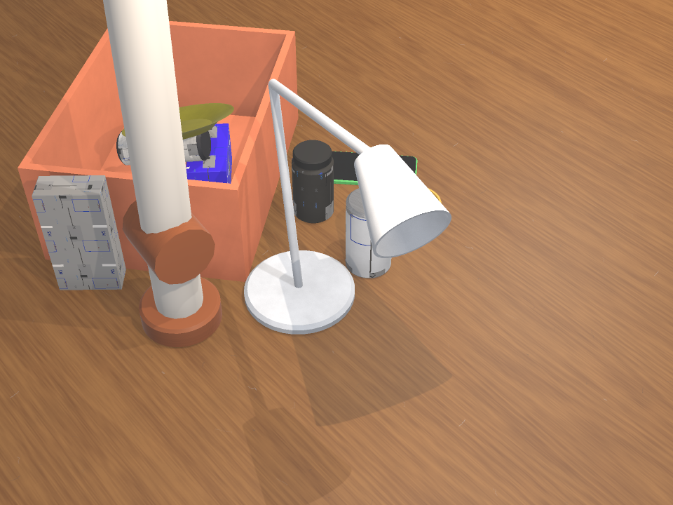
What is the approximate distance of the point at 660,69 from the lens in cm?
171.8

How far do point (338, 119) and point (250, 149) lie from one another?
0.369 m

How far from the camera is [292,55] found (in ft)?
4.902

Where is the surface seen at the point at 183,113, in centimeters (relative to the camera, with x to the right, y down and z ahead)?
(-23.2, -21.0, 141.2)

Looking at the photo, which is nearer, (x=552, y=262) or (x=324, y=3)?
(x=552, y=262)

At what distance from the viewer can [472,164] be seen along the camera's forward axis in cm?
151.8

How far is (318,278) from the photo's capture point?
1305mm

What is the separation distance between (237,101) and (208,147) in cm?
21.3

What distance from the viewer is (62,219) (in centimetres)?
122.2

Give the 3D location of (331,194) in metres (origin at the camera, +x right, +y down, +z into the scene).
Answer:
(-0.007, -0.086, 1.391)

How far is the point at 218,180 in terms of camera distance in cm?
140.0

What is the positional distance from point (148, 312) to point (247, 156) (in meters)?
0.248

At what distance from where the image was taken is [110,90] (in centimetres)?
150.9

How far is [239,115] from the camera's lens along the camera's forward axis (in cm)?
161.1

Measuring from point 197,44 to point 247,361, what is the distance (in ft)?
1.907

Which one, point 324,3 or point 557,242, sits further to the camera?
point 324,3

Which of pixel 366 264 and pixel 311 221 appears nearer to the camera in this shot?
pixel 366 264
